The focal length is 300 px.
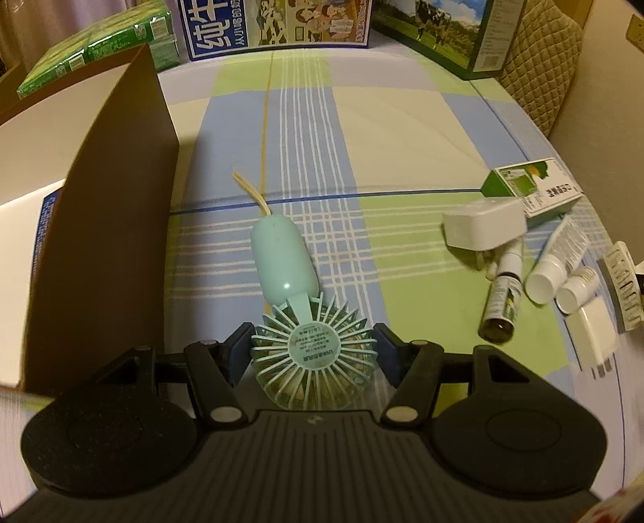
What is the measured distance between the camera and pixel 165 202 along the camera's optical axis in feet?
0.710

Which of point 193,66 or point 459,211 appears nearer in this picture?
point 459,211

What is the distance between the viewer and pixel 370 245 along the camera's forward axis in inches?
8.45

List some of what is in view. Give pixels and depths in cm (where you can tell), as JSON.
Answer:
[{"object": "white plug adapter", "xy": [595, 338]}, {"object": "mint-green handheld fan", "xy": [300, 305], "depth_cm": 14.3}, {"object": "open cardboard box", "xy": [100, 225], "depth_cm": 11.5}]

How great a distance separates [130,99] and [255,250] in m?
0.129

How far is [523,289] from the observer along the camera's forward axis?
0.645 feet

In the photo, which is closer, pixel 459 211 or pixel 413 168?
pixel 459 211

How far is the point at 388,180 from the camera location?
0.246 meters

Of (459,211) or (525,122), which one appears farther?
(525,122)

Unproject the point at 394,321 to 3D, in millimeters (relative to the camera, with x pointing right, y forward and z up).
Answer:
(52, 187, -43)

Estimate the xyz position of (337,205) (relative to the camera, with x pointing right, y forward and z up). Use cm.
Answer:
(1.8, 23.2, 3.9)

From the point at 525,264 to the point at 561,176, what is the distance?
0.121m

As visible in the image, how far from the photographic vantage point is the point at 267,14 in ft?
1.051

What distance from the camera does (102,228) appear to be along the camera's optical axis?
0.116 meters

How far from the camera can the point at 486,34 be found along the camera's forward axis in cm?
28.4

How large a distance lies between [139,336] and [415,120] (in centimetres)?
32.1

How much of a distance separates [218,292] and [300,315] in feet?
0.264

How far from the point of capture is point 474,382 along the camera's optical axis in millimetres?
68
